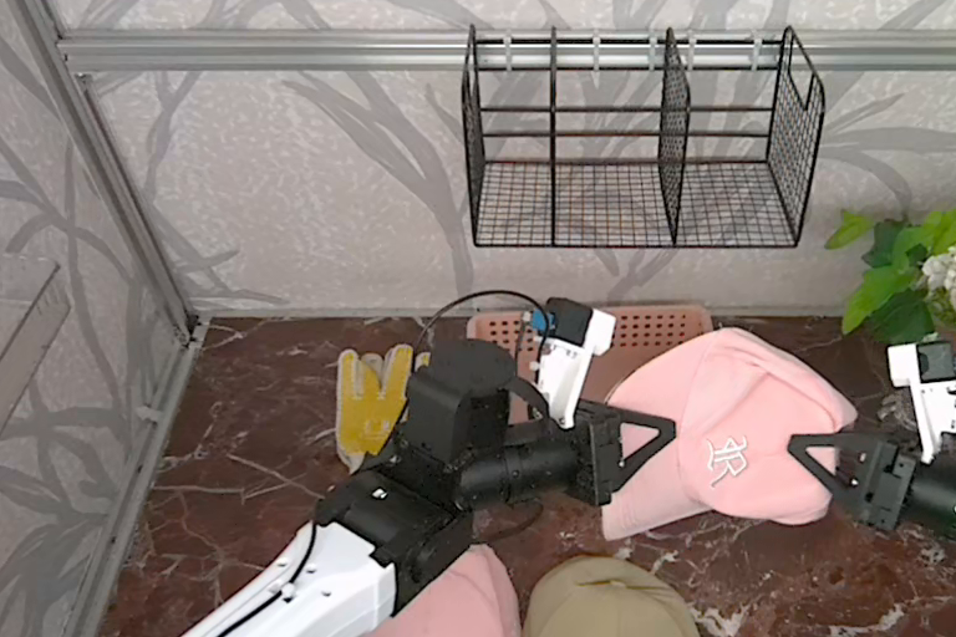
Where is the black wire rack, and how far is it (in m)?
(568, 141), 1.058 m
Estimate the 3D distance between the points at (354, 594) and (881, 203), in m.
0.872
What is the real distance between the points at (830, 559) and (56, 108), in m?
0.968
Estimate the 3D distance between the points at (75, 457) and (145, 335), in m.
0.228
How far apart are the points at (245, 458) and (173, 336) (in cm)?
27.7
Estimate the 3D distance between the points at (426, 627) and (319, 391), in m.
0.434
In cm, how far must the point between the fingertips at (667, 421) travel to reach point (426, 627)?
29.7
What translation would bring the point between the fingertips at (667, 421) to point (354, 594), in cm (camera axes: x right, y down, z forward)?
-20.2, 9.4, -20.1
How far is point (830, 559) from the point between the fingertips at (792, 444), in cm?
30.2
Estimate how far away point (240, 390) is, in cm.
116.5
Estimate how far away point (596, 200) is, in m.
1.079
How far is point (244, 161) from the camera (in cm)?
108.4
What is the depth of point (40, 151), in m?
0.971
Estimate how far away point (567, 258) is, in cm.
121.8
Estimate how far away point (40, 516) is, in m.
0.965
